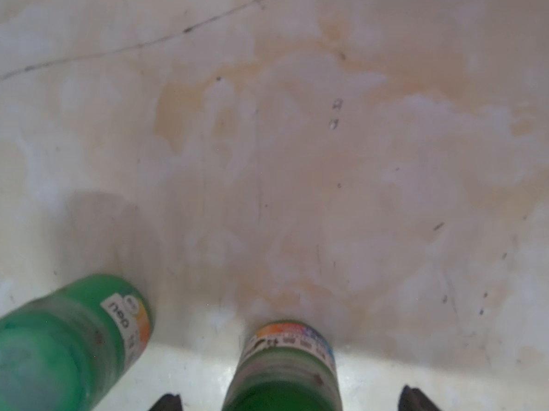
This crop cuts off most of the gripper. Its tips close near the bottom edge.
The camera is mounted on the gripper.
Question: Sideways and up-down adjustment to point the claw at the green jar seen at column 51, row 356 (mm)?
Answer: 59 mm to the left, 28 mm up

